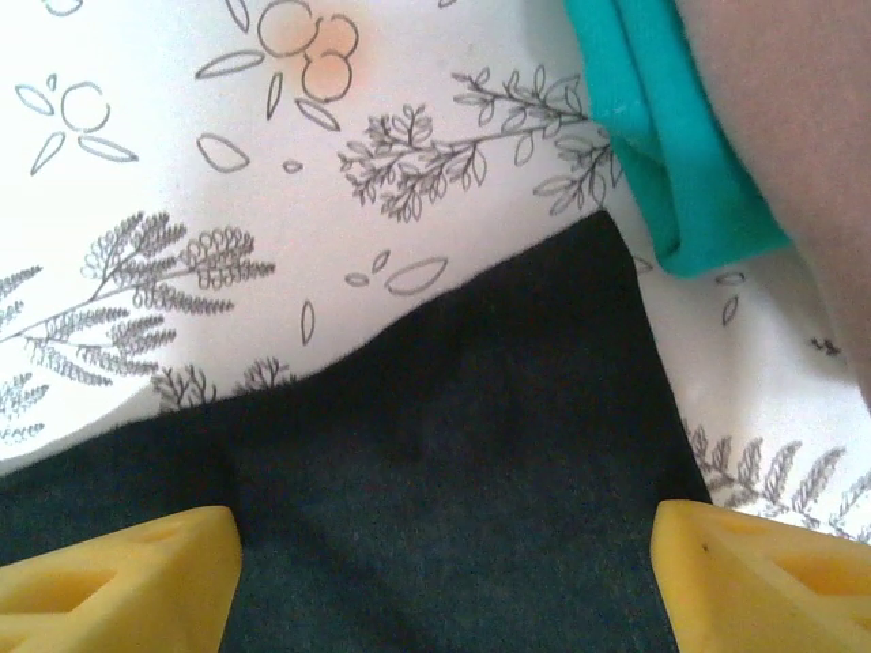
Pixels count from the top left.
Input: If the camera wanted to lean toward the salmon pink t-shirt at 803,136, which way would it lean, left or right?
Output: right
Input: If you counted objects on each side of the photo's vertical midline, which side's count, left or right, would leave out the salmon pink t-shirt at 803,136?
Output: left
Input: If only the left half of the picture were kept, would the teal t-shirt at 653,123 be cropped out?
Output: yes
